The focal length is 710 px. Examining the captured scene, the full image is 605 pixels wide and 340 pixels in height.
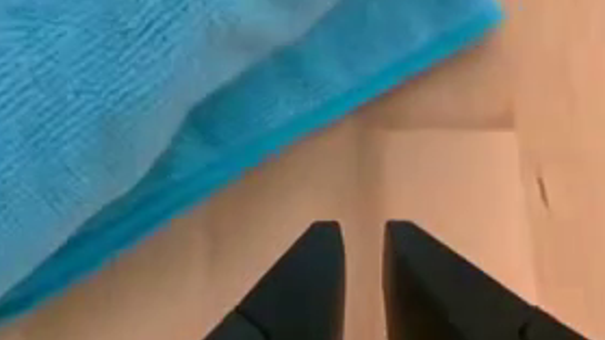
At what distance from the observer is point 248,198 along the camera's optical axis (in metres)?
0.20

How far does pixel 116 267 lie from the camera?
19.8 centimetres

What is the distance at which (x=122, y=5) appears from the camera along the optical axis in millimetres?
118

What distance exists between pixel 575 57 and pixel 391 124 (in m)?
0.06

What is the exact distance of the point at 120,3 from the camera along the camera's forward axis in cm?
11.8

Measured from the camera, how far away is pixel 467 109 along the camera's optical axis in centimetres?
21.5

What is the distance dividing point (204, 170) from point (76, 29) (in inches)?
3.42

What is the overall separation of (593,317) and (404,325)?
0.12 metres

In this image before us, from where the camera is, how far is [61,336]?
191 mm

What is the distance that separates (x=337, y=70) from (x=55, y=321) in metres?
0.10

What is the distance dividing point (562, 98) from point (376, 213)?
7.0 cm

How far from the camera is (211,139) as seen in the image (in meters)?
0.20

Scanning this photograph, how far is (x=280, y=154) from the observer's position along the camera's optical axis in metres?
0.21

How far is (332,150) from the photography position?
0.21 meters

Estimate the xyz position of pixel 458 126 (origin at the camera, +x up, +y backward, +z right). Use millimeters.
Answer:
(13, -213, 47)

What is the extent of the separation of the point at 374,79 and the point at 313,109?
21mm

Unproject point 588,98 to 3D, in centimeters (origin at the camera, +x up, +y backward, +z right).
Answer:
(2.2, -21.6, 8.8)

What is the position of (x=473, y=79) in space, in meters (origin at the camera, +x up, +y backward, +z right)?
(0.029, -0.219, 0.053)
